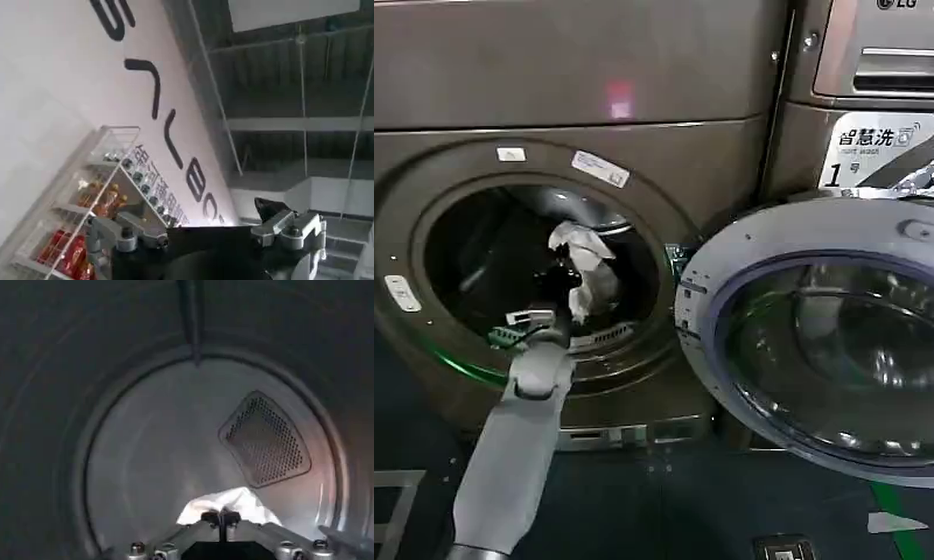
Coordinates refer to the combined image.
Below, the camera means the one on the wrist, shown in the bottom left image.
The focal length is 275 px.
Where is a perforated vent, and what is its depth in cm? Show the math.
Pixel: (265, 440)
Edges: (239, 405), (287, 478)
Size in the image = √((287 − 239)² + (478 − 405)²) = 87 px
Real size ≈ 21.8 cm
Distance from the camera = focal length × real size / size in the image = 275 × 21.8 / 87 = 68.9 cm
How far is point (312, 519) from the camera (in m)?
0.645
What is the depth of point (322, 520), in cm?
63.8
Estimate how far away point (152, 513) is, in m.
0.705
